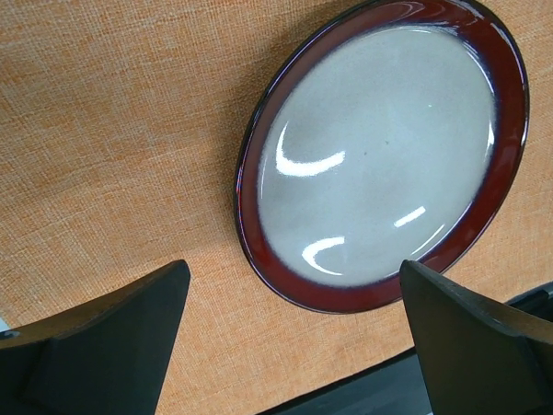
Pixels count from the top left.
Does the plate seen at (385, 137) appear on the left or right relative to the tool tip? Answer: Right.
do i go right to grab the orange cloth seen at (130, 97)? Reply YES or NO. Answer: NO.
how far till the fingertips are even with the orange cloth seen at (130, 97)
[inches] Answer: 2.7 inches.
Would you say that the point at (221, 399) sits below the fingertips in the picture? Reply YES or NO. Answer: YES.
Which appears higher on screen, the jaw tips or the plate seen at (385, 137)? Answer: The plate seen at (385, 137).
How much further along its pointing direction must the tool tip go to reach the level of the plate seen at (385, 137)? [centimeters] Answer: 9.7 centimeters.
